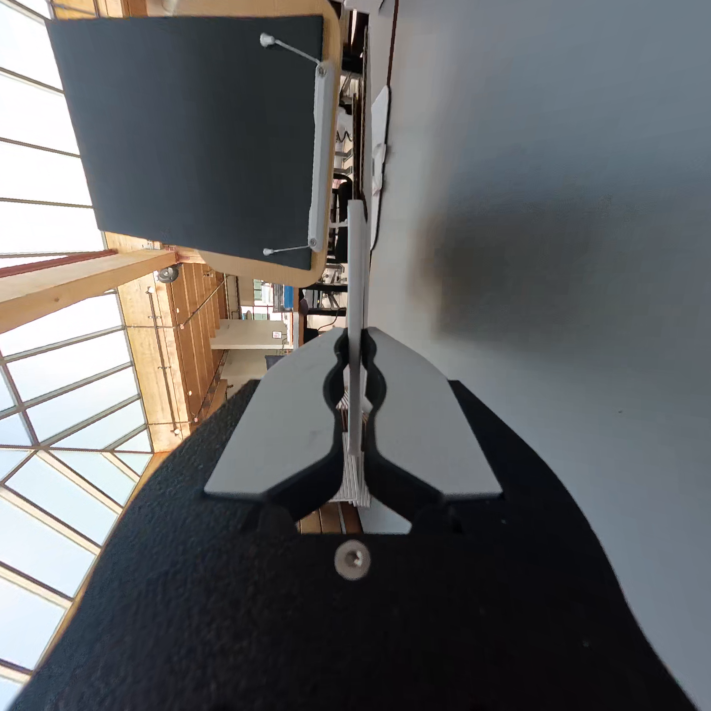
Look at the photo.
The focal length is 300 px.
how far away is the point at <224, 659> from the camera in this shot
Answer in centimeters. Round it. 4
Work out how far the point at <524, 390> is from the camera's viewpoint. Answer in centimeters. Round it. 19
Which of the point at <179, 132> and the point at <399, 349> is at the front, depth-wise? point at <399, 349>
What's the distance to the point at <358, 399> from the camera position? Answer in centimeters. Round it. 13
